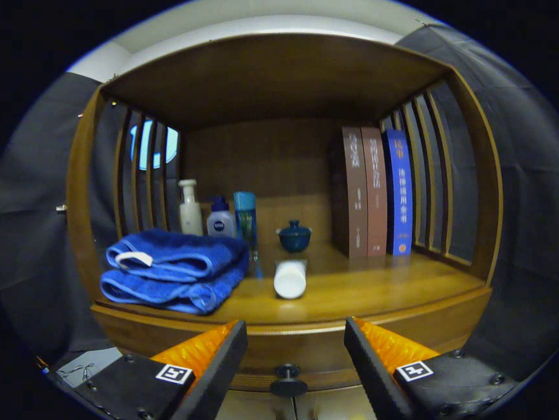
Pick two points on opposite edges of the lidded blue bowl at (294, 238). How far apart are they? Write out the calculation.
Actual size ≈ 6.7 cm
Opposite edges: (282, 248), (307, 227)
Size in the image = √((307 - 282)² + (248 - 227)²) = 33 px
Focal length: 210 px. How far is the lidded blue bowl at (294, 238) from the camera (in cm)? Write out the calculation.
Distance = focal length · actual size / size in the image = 210 · 6.7 / 33 = 42.6 cm
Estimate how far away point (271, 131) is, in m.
0.468
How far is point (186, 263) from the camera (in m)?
0.216
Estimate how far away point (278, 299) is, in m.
0.227
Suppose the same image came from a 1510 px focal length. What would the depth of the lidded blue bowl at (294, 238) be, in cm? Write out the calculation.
Distance = focal length · actual size / size in the image = 1510 · 6.7 / 33 = 306.6 cm
